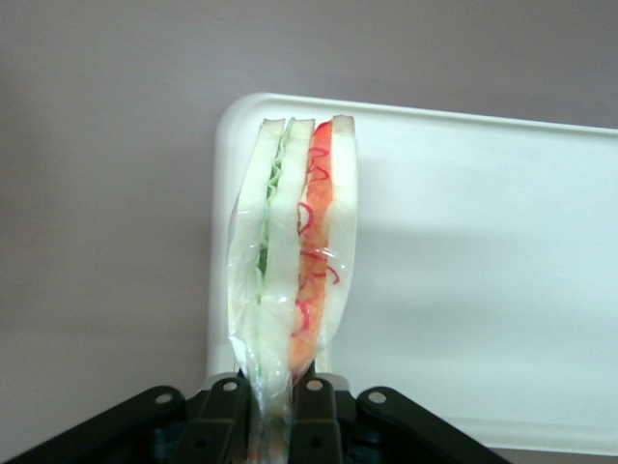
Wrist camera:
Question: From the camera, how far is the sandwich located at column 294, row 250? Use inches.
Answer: 5.0in

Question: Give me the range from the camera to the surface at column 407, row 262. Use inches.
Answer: 11.6in

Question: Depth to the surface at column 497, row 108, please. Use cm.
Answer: 27.3cm

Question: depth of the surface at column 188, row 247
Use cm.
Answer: 29.1cm

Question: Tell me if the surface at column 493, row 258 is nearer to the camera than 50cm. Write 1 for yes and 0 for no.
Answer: 1

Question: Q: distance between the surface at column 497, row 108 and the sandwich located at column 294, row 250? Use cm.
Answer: 22.6cm

